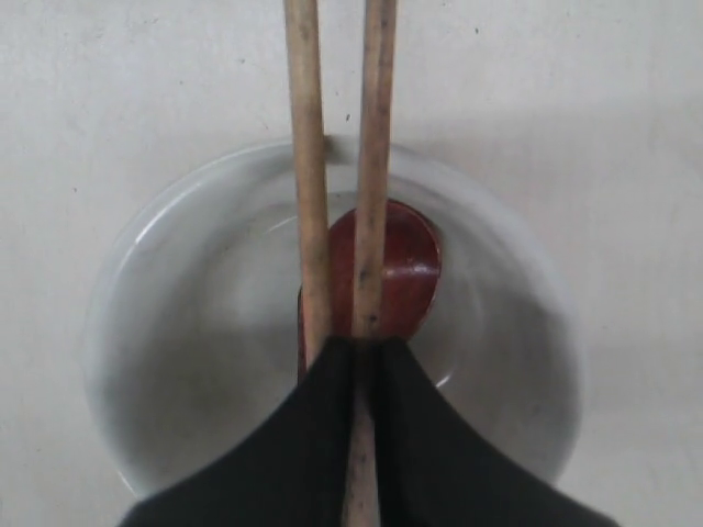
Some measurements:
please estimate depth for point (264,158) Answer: 12.9 cm
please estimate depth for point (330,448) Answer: 7.5 cm
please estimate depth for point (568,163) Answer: 17.3 cm
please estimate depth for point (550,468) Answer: 14.2 cm
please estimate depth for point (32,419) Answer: 21.2 cm
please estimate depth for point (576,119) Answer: 16.9 cm
